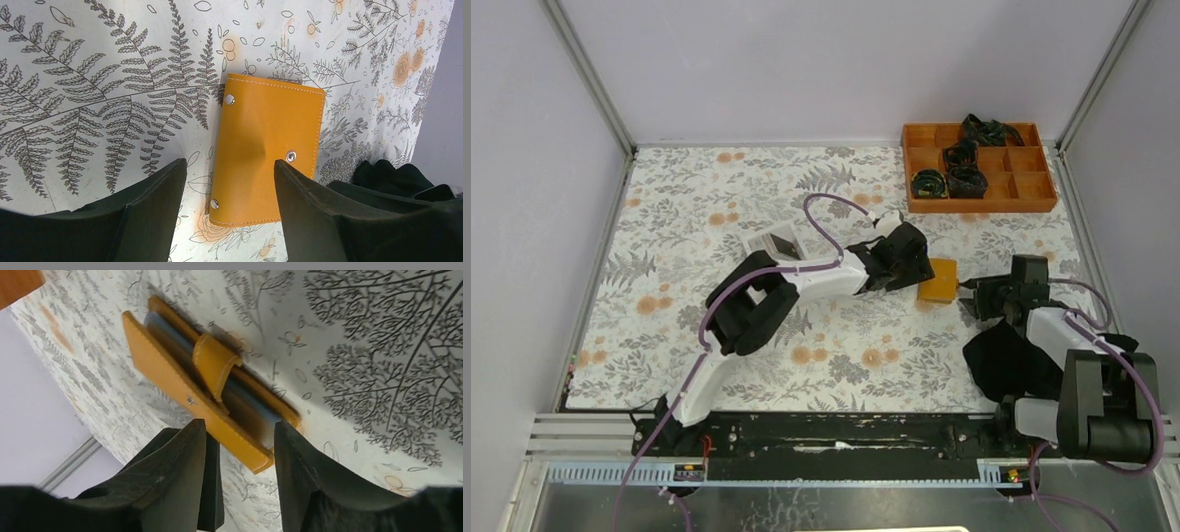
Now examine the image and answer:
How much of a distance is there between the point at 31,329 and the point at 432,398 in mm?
539

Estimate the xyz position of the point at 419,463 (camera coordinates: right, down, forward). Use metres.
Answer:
(0.075, 0.025, 0.139)

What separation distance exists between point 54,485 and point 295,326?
0.985 meters

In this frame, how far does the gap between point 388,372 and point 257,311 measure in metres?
0.056

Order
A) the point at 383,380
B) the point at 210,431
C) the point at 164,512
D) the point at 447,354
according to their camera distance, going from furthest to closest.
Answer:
the point at 210,431, the point at 383,380, the point at 447,354, the point at 164,512

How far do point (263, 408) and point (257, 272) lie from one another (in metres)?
0.070

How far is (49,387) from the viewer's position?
728mm

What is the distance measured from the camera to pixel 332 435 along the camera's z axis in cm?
16.7

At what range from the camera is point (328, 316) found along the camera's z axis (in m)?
0.118

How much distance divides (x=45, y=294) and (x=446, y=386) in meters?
0.345

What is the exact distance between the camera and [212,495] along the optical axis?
0.264 m

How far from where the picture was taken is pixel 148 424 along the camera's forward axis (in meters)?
0.410

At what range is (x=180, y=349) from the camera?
0.182 metres

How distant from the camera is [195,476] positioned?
11.8 centimetres

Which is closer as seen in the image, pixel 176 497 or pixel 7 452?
pixel 176 497

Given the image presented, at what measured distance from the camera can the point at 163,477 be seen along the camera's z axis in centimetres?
8.6

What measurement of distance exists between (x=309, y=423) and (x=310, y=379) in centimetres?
3.3

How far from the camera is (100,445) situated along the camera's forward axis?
3.260 feet

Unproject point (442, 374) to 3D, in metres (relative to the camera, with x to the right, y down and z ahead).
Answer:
(0.063, -0.008, 0.104)

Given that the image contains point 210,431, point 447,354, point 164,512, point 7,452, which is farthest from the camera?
point 7,452

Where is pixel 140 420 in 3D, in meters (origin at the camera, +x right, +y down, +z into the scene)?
(-0.108, 0.023, 0.428)

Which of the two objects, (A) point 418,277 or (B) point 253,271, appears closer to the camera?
(A) point 418,277

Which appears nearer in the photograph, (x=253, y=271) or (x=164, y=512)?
(x=164, y=512)
